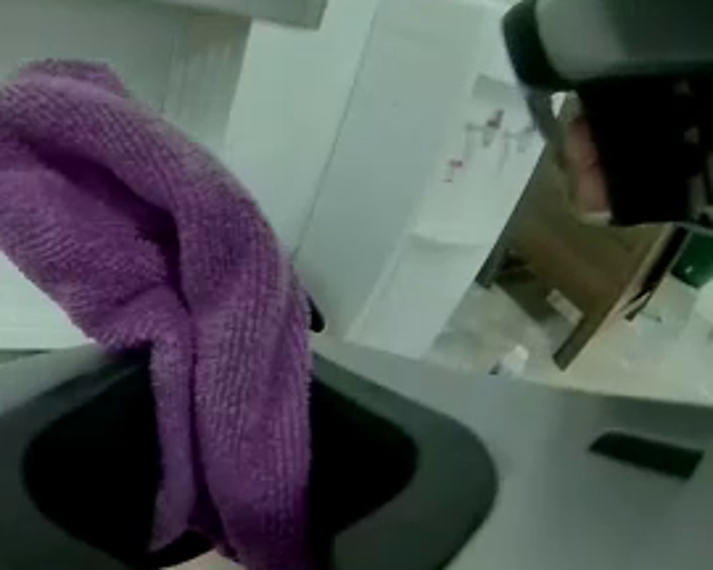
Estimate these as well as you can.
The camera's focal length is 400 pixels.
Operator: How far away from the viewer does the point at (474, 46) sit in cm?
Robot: 58.3
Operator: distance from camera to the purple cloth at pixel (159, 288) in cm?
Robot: 8.2
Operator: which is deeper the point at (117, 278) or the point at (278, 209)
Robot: point at (278, 209)
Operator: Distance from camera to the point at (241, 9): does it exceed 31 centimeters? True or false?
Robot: False
